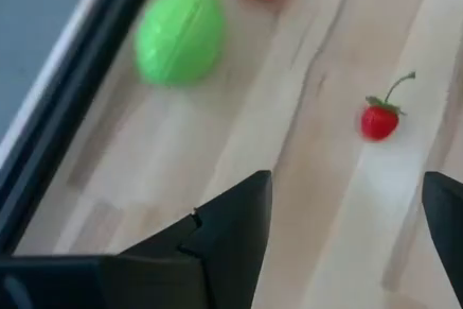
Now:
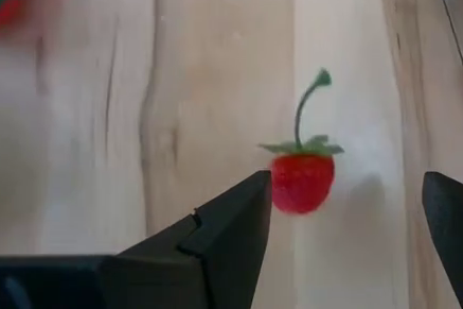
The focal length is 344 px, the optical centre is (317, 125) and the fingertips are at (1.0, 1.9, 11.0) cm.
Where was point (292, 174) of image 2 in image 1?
[376, 117]
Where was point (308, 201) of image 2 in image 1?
[378, 135]
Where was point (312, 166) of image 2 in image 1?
[387, 116]
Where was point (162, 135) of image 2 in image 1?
[317, 76]
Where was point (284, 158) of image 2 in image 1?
[375, 107]
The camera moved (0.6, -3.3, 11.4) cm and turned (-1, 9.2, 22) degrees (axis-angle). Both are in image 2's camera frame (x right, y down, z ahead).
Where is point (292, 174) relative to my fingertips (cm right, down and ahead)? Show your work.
Match in image 1: (376, 117)
Lens distortion: small
Without the rotation = (376, 117) rotated by (1, -9.2, -22) degrees = (313, 100)
Parallax in y = 100 - 174 = -74 px
Pixels from centre = 100 - 125 = -25 px
Depth = (focal length · move down - pixels from centre · move ahead) / parallax = (344 · (-3.3) - (-25) · 11.4) / (-74) = (-1135.2 - (-285)) / (-74) = -850.2 / (-74) = 11.5 cm
Right of the camera = (x - centre x) · depth / focal length = (292 - 317) · 11.5 / 344 = -0.8 cm
Down from the camera = (y - centre y) · depth / focal length = (174 - 125) · 11.5 / 344 = 1.6 cm
Offset = (right, down, depth) - fingertips = (-0.8, 1.6, 11.5) - (1.0, 1.9, 11.0) = (-1.8, -0.3, 0.5) cm
Would the fingertips close on that exact spot? maybe
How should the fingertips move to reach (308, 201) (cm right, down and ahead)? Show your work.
Match in image 1: (378, 135)
Lens distortion: small
Without the rotation = (378, 135) rotated by (1, -9.2, -22) degrees = (322, 116)
Parallax in y = 116 - 201 = -85 px
Pixels from centre = 116 - 125 = -9 px
Depth = (focal length · move down - pixels from centre · move ahead) / parallax = (344 · (-3.3) - (-9) · 11.4) / (-85) = (-1135.2 - (-102.6)) / (-85) = -1032.6 / (-85) = 12.1 cm
Right of the camera = (x - centre x) · depth / focal length = (308 - 317) · 12.1 / 344 = -0.3 cm
Down from the camera = (y - centre y) · depth / focal length = (201 - 125) · 12.1 / 344 = 2.7 cm
Offset = (right, down, depth) - fingertips = (-0.3, 2.7, 12.1) - (1.0, 1.9, 11.0) = (-1.3, 0.8, 1.1) cm
Would the fingertips close on that exact spot? maybe
